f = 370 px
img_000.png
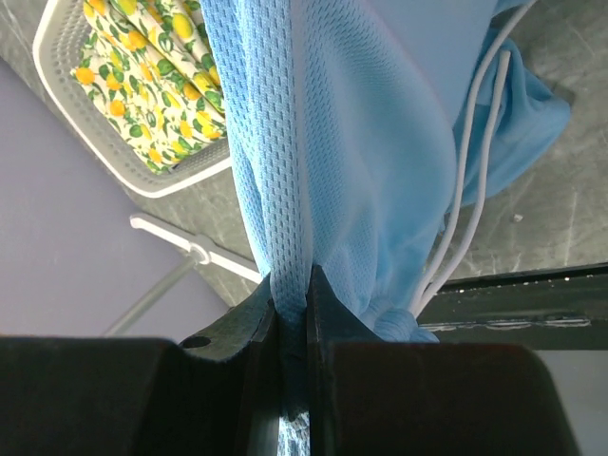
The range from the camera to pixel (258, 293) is 10.9 centimetres.
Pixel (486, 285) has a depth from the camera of 46.7 centimetres.
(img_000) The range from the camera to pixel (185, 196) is 67.7 centimetres.
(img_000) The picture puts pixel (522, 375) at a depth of 3.2 centimetres.
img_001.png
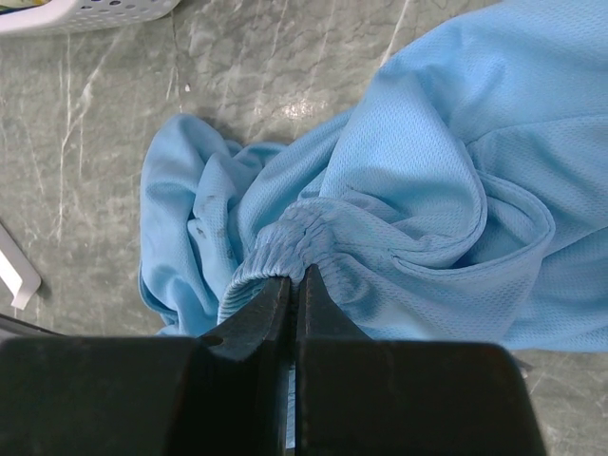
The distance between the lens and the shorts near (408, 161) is 16.4 centimetres.
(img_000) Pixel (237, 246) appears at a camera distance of 69.9 centimetres.
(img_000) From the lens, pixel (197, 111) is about 40.8 centimetres away.
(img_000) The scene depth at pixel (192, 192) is 65.7 centimetres.
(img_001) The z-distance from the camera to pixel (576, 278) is 17.1 centimetres.
